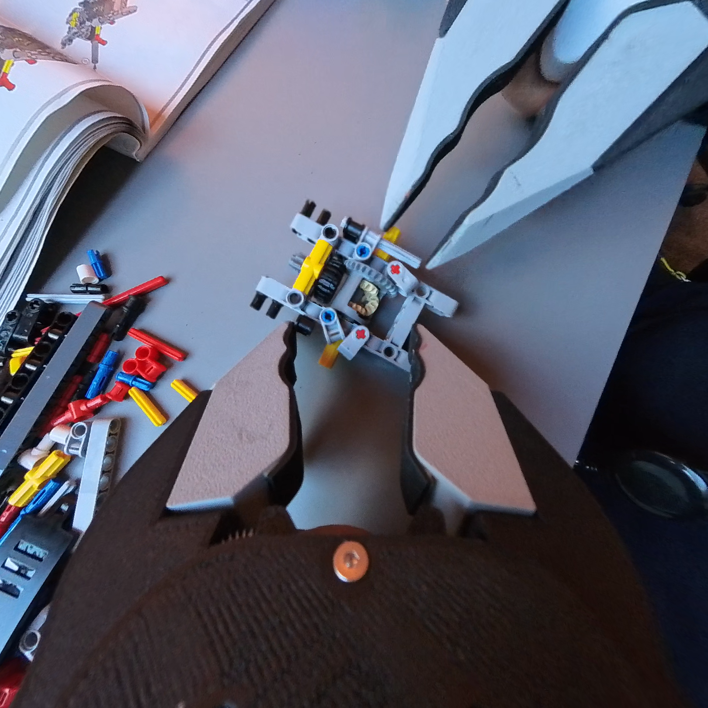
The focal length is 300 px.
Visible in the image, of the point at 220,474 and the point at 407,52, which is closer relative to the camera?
the point at 220,474

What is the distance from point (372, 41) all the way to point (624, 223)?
0.20m

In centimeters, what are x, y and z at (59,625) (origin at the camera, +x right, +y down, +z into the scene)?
(-4.5, 4.2, 4.6)

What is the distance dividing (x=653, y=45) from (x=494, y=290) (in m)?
0.09

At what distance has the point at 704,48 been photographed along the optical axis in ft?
0.29

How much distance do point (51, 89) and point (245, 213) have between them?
0.10 metres

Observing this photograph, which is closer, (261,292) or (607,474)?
(261,292)

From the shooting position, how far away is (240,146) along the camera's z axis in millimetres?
182

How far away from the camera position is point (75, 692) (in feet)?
0.12

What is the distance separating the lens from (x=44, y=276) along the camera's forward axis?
0.16 meters

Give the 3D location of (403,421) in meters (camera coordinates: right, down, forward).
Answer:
(0.024, 0.033, 0.144)

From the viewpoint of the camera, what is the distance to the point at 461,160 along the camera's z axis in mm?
180

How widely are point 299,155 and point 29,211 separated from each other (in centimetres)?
14.0

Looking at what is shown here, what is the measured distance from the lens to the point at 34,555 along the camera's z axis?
0.12 meters

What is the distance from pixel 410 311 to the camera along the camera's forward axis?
0.14 metres

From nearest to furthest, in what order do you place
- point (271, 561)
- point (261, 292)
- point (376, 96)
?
point (271, 561)
point (261, 292)
point (376, 96)

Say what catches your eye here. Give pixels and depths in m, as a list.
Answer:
- table (214, 199): 0.173 m
- brick assembly (346, 285): 0.135 m

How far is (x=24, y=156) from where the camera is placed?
14.0 centimetres
